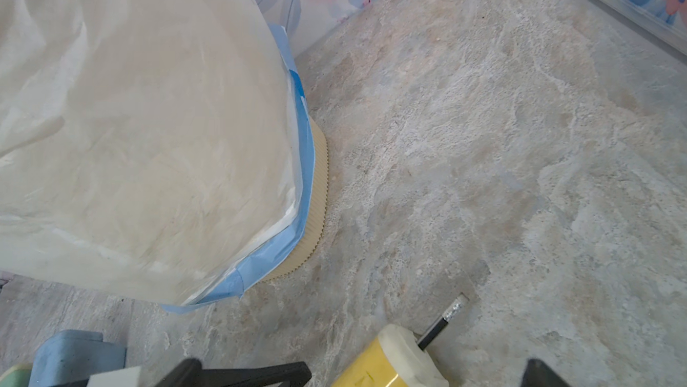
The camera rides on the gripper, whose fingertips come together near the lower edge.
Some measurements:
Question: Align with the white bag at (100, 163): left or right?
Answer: That's left.

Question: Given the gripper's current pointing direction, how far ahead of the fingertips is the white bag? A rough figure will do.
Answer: The white bag: 11 cm.

